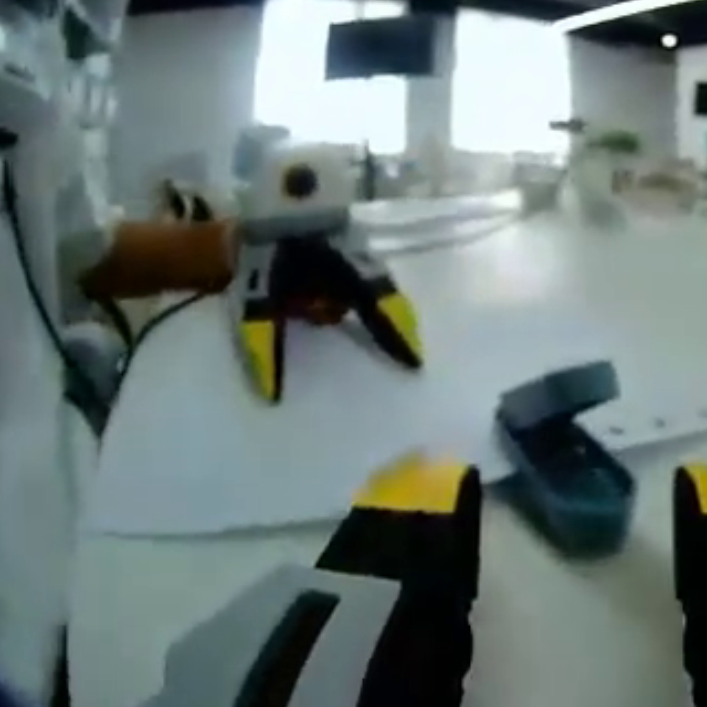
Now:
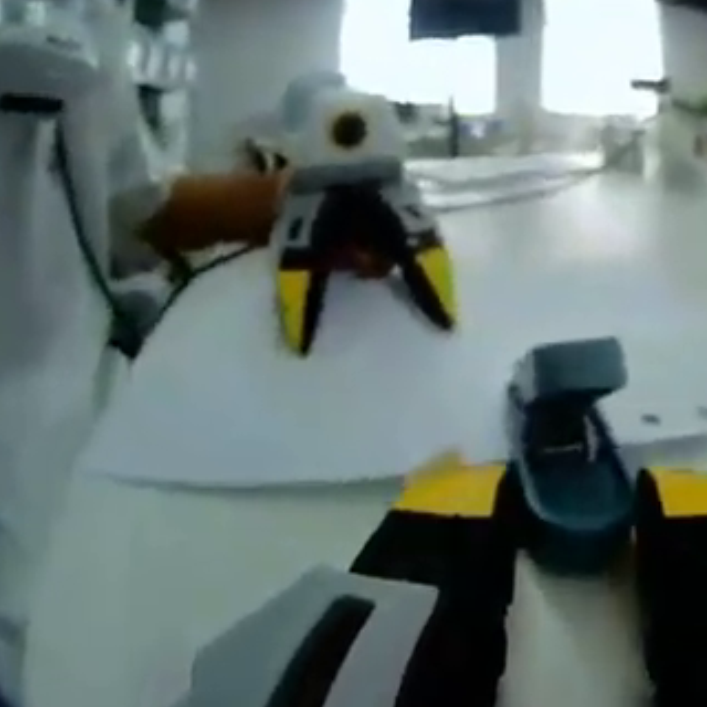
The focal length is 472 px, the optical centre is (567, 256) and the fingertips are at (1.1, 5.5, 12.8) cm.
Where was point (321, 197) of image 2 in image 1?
[273, 248]
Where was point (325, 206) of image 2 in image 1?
[277, 256]
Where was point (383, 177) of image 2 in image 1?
[330, 227]
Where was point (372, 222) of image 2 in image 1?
[325, 270]
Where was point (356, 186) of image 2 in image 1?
[305, 237]
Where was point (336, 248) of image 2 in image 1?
[289, 297]
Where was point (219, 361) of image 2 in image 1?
[198, 412]
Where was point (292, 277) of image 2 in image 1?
[257, 327]
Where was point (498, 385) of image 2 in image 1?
[478, 417]
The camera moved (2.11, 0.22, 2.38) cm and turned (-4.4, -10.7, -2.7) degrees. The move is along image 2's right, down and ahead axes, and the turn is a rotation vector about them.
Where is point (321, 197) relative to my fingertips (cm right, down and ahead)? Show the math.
Match in image 1: (273, 248)
Lens distortion: too large to triangulate
Estimated depth ≈ 27.0 cm
Right of the camera ≈ -15.7 cm
Down from the camera ≈ -3.8 cm
Offset = (right, down, depth) − fingertips = (-15.7, -3.8, 27.0) − (1.1, 5.5, 12.8) = (-16.8, -9.3, 14.2) cm
If I closed now, would that point be between the fingertips? no
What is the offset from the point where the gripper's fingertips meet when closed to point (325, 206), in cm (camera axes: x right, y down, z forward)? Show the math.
Match in image 1: (277, 256)
Lens distortion: too large to triangulate
Estimated depth ≈ 26.7 cm
Right of the camera ≈ -15.2 cm
Down from the camera ≈ -3.1 cm
Offset = (right, down, depth) − fingertips = (-15.2, -3.1, 26.7) − (1.1, 5.5, 12.8) = (-16.3, -8.6, 13.9) cm
If I closed now, would that point be between the fingertips? no
